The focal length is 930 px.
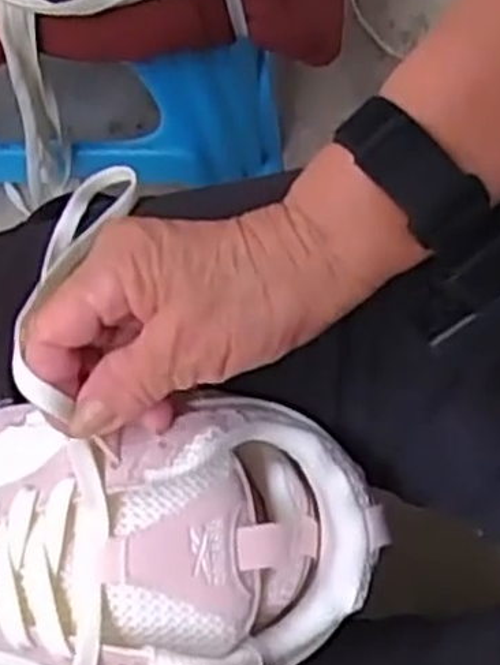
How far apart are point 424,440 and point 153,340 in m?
0.143

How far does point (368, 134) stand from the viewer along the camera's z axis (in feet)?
0.972

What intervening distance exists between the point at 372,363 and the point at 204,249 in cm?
10.3

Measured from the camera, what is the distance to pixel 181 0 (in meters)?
0.506

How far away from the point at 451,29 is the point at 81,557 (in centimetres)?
22.1

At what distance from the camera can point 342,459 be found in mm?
369

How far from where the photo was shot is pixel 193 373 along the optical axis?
313 mm

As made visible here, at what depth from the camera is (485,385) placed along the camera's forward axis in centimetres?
37.5

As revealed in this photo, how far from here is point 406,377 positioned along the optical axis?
1.239 ft

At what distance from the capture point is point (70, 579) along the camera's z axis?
1.112 ft

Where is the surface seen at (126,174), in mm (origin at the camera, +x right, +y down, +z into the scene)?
(-59, -76, 440)

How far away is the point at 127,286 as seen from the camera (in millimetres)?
306

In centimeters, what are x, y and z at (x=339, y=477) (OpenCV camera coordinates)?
(3.4, 5.5, 36.5)

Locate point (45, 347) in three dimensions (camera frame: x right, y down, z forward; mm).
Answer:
(-69, 4, 317)

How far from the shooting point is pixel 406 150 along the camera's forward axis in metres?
0.290
